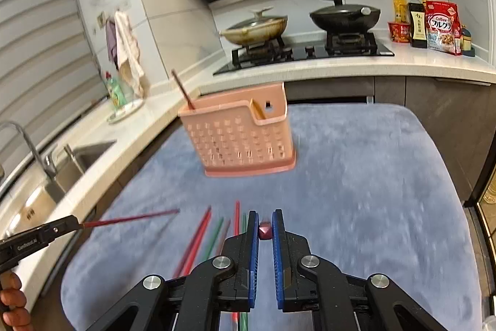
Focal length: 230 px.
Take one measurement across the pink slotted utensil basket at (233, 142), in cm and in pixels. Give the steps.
Real size ~ 15.8 cm
Edges: (229, 91), (244, 175)
Size in the image = sqrt((244 - 229)**2 + (175 - 91)**2) = 85 px
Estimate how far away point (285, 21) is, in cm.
87.7
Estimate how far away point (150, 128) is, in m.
0.618
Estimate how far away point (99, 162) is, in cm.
51.0
